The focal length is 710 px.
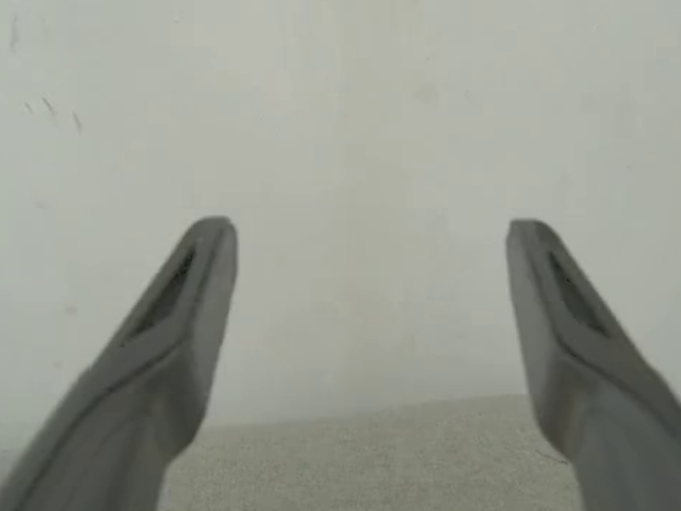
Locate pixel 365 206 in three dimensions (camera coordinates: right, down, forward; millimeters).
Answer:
(18, -40, 574)

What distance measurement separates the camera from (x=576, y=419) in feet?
0.266

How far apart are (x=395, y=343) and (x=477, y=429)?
0.151 m

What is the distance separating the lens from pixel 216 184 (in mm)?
556

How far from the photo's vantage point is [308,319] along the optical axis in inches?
23.89

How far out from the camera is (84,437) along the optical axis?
8.0 centimetres

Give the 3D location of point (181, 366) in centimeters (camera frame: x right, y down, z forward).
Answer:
(-1.9, 1.3, 9.0)

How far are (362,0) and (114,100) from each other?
0.197 metres

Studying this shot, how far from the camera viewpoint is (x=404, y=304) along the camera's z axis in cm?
61.0

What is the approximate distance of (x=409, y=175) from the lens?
1.862 ft

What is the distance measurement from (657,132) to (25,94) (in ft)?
1.620

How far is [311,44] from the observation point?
52.1cm

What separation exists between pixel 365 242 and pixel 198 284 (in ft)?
1.607

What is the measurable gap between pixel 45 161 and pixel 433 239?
306mm

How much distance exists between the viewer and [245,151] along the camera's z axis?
1.798 ft

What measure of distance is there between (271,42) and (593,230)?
310mm

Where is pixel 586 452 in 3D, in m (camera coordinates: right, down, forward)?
(0.026, 0.021, 0.078)

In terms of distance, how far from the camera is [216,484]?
17.25 inches
